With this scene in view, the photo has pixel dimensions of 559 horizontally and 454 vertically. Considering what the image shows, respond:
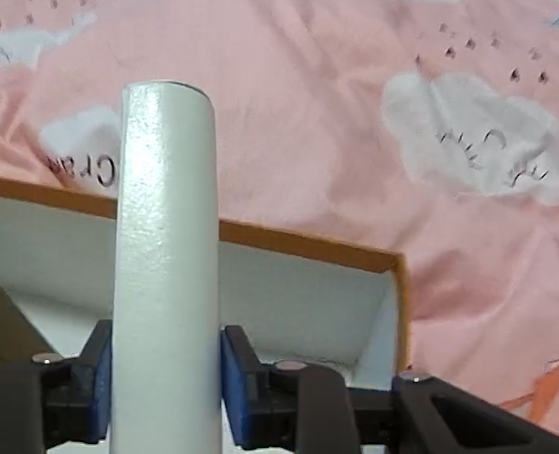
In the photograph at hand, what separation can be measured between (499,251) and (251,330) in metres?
0.188

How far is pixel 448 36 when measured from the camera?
1.894ft

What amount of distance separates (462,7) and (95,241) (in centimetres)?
60.3

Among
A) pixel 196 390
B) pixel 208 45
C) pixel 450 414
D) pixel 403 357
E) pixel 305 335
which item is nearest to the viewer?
pixel 450 414

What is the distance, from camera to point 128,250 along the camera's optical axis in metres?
0.130

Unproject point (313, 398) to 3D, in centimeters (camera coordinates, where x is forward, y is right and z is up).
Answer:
(8.8, 0.6, -2.7)

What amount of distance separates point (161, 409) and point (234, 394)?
0.061 feet

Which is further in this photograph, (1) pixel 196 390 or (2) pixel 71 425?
(1) pixel 196 390

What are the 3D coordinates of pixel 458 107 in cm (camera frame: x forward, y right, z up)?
(52.8, 17.7, 11.2)

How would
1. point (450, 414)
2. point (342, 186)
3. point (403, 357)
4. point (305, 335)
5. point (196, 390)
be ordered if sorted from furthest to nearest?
1. point (342, 186)
2. point (305, 335)
3. point (403, 357)
4. point (196, 390)
5. point (450, 414)

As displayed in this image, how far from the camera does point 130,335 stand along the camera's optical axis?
0.398ft

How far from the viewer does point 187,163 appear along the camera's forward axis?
14.3 cm

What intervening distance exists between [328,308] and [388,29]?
319 millimetres

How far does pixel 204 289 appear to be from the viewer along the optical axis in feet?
0.427

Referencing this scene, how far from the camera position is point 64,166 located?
45.0cm

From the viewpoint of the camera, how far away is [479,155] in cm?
52.2

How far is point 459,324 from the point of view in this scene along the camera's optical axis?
0.386 meters

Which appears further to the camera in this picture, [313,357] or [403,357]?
[313,357]

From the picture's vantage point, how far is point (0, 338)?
0.505ft

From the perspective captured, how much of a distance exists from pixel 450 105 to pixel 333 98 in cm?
13.4

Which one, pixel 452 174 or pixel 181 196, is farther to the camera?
pixel 452 174

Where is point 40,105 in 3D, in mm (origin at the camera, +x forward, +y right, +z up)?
(475, -213, 111)

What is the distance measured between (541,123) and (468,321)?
257 mm
